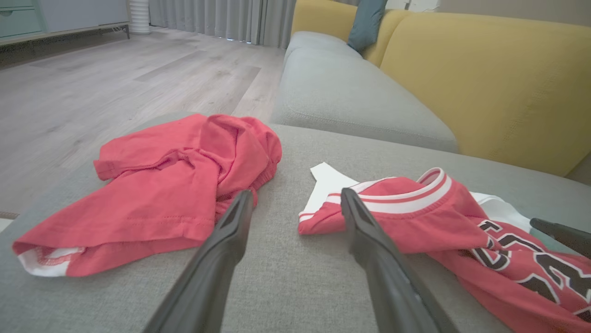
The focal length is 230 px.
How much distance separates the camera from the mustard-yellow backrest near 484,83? 25.4 inches
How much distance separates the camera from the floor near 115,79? 55.3 inches
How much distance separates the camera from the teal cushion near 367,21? 62.4 inches
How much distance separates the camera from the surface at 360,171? 13.0 inches
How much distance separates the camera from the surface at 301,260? 8.1 inches
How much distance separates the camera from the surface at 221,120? 9.3 inches
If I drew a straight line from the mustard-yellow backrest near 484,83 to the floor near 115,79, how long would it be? 75.4 inches
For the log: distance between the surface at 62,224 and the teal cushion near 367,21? 77.1 inches
